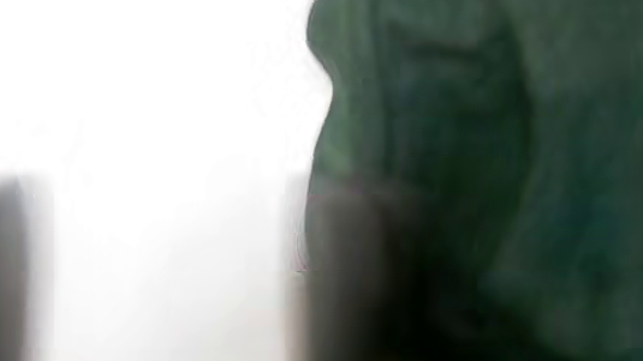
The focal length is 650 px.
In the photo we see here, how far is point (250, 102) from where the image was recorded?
23.3 cm

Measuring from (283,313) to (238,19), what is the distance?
0.124 m

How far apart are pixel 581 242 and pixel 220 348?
0.539 ft

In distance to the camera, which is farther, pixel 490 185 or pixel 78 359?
pixel 78 359

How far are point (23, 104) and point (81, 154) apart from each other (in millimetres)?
34

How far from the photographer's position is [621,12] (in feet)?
0.613

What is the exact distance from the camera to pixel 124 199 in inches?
10.92

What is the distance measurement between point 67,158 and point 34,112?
25 millimetres

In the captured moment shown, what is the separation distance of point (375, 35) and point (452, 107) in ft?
0.105

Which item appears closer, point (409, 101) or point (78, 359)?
point (409, 101)

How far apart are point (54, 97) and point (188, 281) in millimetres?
99

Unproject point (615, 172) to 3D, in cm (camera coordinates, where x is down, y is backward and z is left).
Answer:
(-0.1, -20.6, -8.1)

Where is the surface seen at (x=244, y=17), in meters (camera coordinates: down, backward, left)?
(-0.053, -0.218, 0.026)

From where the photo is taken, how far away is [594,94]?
0.652ft

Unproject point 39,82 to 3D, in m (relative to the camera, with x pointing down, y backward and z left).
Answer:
(-0.042, -0.262, 0.118)

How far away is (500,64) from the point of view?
0.204 meters

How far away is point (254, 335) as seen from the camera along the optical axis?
0.955ft

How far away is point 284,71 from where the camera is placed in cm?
22.2

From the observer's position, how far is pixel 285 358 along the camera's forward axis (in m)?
0.289

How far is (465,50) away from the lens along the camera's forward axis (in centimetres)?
20.4

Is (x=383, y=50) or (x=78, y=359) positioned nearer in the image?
(x=383, y=50)
